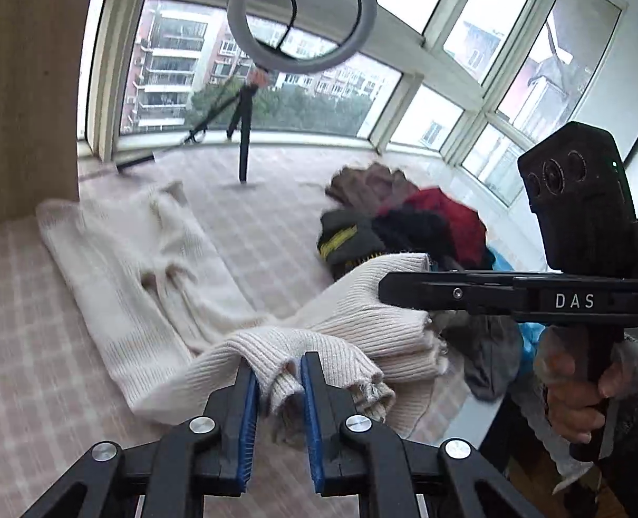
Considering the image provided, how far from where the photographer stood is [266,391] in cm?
10.3

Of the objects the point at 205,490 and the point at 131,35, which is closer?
the point at 205,490

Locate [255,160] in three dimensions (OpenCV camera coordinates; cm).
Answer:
(-13.2, -21.3, 66.6)

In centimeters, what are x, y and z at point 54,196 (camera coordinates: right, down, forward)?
(-37.3, -9.5, 34.1)

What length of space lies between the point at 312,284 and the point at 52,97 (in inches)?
17.64

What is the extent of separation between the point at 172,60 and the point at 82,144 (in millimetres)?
235

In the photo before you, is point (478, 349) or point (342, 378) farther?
point (478, 349)

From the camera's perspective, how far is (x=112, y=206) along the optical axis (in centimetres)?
39.3

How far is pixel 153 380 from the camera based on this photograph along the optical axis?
247 millimetres

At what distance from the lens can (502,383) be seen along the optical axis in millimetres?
475

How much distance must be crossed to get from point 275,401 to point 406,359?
8.2cm

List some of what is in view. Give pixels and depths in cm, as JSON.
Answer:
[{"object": "cream knit sweater", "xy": [138, 267], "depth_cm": 32.2}, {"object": "checked bedsheet", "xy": [22, 393], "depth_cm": 18.2}, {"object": "tripod", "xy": [302, 8], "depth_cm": 51.3}]

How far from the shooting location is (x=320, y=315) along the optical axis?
17.2 centimetres

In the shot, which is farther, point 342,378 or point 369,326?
point 369,326

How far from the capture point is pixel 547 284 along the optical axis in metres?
0.140

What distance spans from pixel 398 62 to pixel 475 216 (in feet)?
1.908

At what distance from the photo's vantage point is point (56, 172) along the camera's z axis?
327 millimetres

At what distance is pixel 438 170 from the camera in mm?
1352
